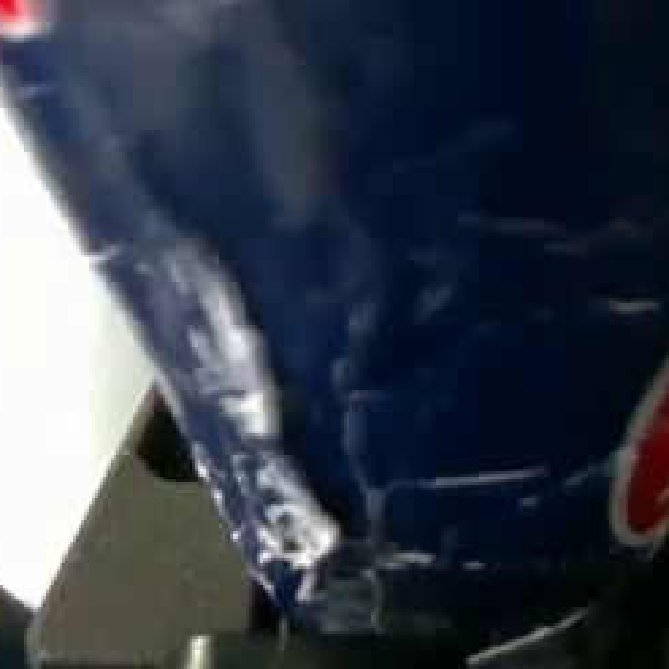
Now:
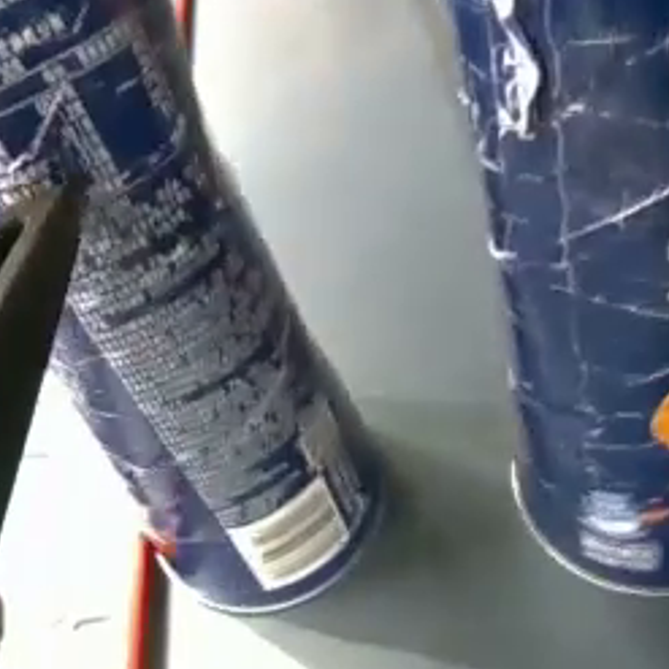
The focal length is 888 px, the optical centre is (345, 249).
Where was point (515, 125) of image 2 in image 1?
moved
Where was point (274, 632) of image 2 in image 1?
out of view
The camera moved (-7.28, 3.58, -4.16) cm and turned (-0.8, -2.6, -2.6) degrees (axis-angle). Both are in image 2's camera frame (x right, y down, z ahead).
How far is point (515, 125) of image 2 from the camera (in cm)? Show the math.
Same point in image 1: it moved, so can't triangulate
Estimated depth ≈ 13.0 cm
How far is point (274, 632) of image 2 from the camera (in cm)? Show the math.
Same point in image 1: out of view, so can't triangulate
Estimated depth ≈ 24.2 cm
